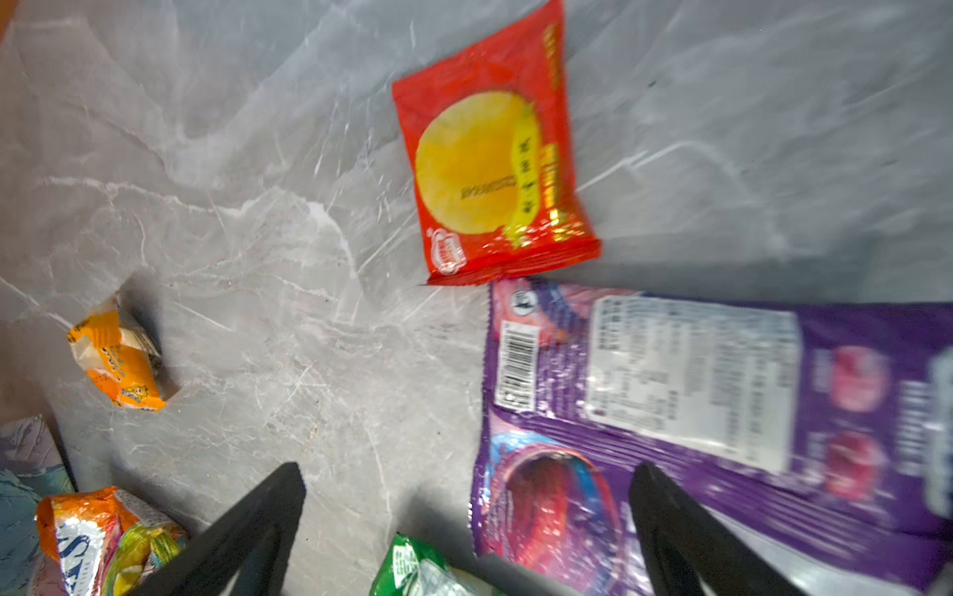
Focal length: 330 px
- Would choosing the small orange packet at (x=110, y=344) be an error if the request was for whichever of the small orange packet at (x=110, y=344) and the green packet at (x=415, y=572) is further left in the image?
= no
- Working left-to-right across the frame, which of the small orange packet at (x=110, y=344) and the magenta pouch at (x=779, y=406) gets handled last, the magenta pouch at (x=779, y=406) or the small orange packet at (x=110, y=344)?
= the magenta pouch
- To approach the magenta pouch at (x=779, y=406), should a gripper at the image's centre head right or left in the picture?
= right
